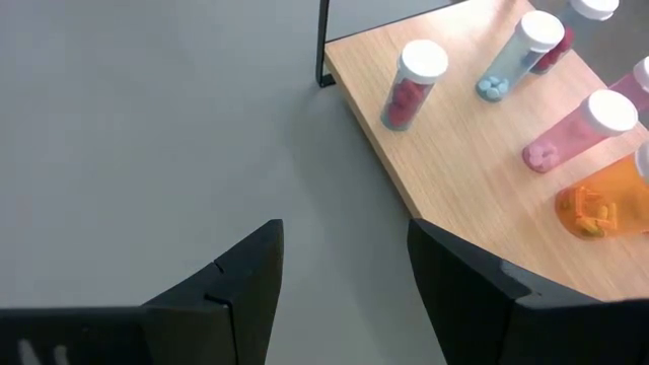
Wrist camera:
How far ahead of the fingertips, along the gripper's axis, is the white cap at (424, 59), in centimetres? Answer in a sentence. Counting only the direction the gripper points, the white cap at (424, 59) is ahead of the jaw tips by 9.7 centimetres.
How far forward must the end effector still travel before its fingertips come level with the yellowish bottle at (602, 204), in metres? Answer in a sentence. For the fingertips to be even with the yellowish bottle at (602, 204), the arm must advance 0.074 metres.
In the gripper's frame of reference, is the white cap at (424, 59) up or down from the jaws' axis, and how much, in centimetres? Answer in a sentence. The up/down offset of the white cap at (424, 59) from the tool axis, in the tool frame, is 5.5 centimetres up.
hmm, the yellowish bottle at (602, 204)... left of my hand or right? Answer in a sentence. For alignment with the yellowish bottle at (602, 204), the direction of travel is right.
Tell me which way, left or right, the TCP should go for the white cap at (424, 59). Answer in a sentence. To grasp the white cap at (424, 59), the jaws have to slide right.
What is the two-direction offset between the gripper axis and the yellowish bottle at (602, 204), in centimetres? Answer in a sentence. The sideways and vertical offset from the gripper's axis to the yellowish bottle at (602, 204) is 14.8 centimetres right and 2.1 centimetres down.
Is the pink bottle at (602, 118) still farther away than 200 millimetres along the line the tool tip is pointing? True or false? False.
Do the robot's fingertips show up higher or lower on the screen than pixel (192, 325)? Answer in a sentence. In the camera image, the robot's fingertips appear higher than pixel (192, 325).
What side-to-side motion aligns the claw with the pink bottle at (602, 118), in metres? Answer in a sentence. Lining my fingers up with the pink bottle at (602, 118) takes a sideways move of 0.135 metres right.
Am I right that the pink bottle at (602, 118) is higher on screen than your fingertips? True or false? True.
